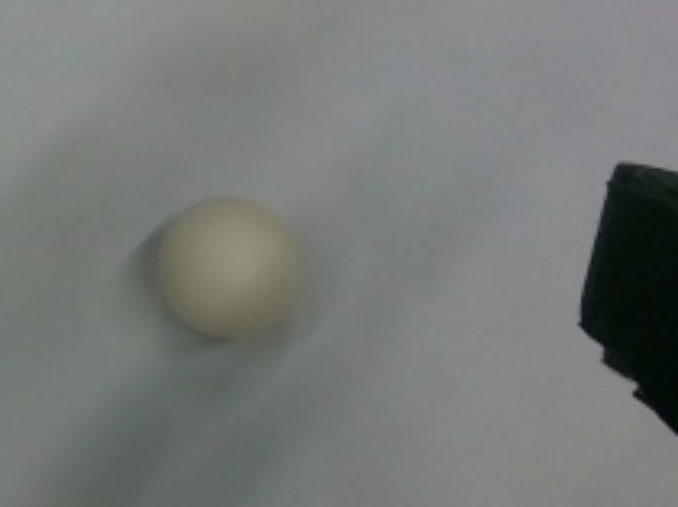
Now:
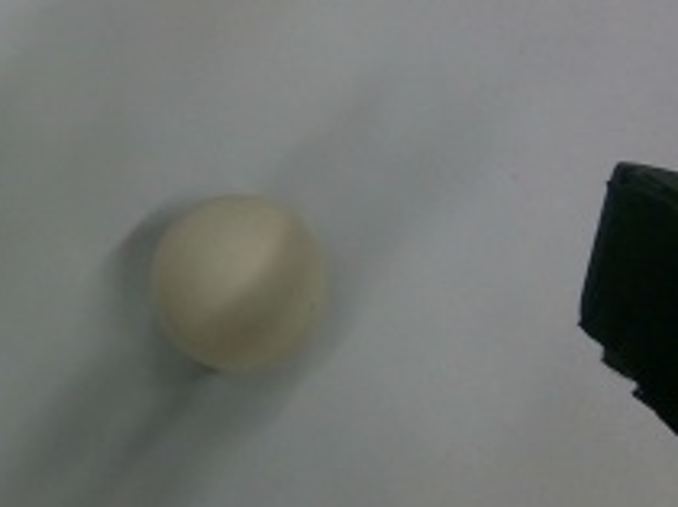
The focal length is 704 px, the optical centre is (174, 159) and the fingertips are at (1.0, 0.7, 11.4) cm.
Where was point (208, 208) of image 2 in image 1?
[203, 207]
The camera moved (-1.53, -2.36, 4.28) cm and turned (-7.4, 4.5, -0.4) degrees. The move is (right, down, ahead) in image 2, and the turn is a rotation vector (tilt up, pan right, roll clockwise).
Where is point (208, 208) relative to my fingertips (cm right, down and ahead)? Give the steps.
Match in image 1: (203, 207)
Lens distortion: small
With the camera's turn undone = (203, 207) rotated by (7.4, -4.5, 0.4) degrees = (148, 116)
Parallax in y = 116 - 208 = -92 px
Pixels from centre = 116 - 159 = -43 px
Depth = (focal length × move down - pixels from centre × move ahead) / parallax = (704 × (-2.36) - (-43) × 4.28) / (-92) = (-1661.44 - (-184.04)) / (-92) = -1477.4 / (-92) = 16.1 cm
Right of the camera = (x - centre x) × depth / focal length = (208 - 174) × 16.1 / 704 = 0.8 cm
Down from the camera = (y - centre y) × depth / focal length = (208 - 159) × 16.1 / 704 = 1.1 cm
From the fingertips = (right, down, depth) - fingertips = (0.8, 1.1, 16.1) - (1.0, 0.7, 11.4) = (-0.2, 0.4, 4.7) cm
Between the fingers? no
